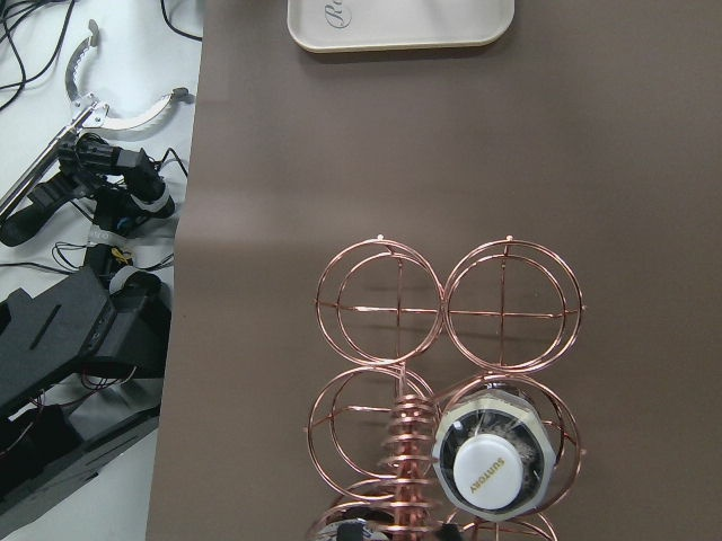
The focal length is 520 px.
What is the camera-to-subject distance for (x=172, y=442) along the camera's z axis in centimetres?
50.0

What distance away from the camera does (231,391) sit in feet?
1.635

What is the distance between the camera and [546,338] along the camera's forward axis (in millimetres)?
467

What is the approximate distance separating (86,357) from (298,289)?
0.202m

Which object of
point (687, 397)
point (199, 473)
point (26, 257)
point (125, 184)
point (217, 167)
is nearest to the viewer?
point (687, 397)

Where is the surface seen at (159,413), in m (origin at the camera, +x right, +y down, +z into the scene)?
(-0.198, 0.137, 0.514)

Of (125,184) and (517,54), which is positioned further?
(125,184)

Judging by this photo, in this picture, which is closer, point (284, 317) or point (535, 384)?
point (535, 384)

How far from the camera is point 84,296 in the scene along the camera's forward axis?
1.705 feet

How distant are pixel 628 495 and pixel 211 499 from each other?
370 millimetres

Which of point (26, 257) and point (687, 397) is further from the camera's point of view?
point (26, 257)

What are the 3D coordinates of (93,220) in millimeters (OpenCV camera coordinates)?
(-310, -62, 606)

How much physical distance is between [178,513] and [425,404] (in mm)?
309

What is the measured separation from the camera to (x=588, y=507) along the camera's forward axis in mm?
447

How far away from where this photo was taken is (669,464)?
17.42 inches

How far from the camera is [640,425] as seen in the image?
449mm

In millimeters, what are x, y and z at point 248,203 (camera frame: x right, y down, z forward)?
(-111, -69, 518)

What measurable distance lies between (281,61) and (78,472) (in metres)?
0.459

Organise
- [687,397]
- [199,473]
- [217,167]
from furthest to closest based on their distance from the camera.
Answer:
1. [217,167]
2. [199,473]
3. [687,397]

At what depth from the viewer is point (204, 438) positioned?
1.629 feet

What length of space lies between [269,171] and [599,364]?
35.5 centimetres

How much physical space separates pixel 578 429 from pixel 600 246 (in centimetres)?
16.3

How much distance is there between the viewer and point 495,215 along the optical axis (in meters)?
0.485
